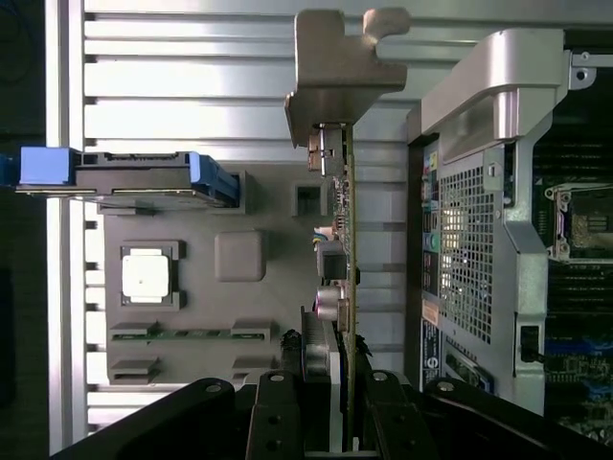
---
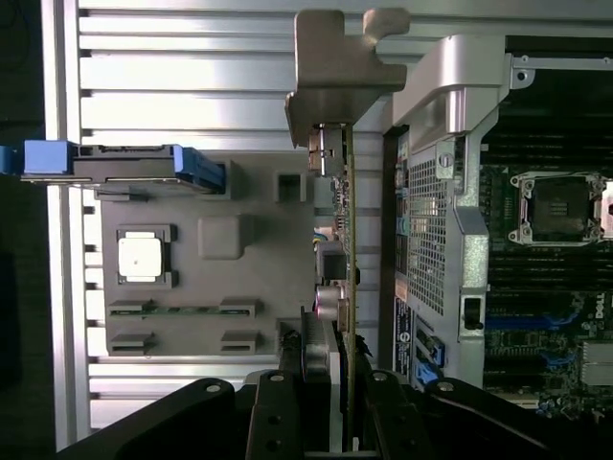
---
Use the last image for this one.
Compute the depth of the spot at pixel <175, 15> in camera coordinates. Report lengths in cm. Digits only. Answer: 38.1
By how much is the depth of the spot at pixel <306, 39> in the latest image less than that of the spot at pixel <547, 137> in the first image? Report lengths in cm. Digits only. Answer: 24.8
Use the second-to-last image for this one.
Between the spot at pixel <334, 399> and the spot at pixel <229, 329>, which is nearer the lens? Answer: spot at pixel <334, 399>
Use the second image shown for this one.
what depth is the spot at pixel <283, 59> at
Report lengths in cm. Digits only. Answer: 38.4
